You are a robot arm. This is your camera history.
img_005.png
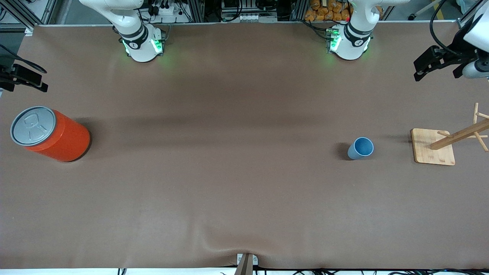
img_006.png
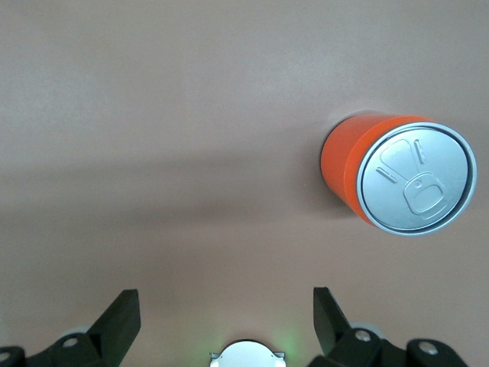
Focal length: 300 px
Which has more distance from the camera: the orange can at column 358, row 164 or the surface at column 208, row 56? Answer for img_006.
surface at column 208, row 56
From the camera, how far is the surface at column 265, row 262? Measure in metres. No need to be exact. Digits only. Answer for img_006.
0.67
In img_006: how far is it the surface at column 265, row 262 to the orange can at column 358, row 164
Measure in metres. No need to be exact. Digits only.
0.34
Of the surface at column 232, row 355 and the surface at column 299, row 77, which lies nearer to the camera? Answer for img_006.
surface at column 299, row 77
